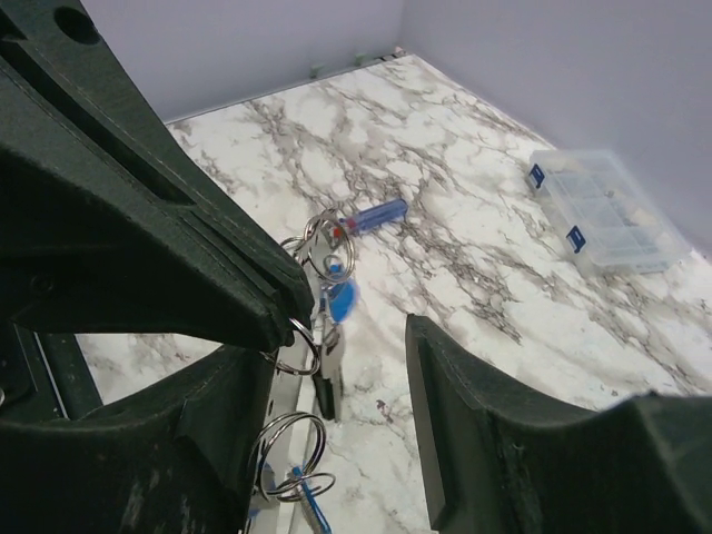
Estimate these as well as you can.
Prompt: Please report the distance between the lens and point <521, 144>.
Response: 70.2 centimeters.

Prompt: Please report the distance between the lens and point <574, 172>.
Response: 60.1 centimeters.

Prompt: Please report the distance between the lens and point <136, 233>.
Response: 8.4 centimeters.

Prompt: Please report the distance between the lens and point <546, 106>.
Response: 69.7 centimeters.

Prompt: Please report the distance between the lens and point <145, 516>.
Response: 6.2 centimeters.

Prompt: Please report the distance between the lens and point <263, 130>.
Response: 65.5 centimeters.

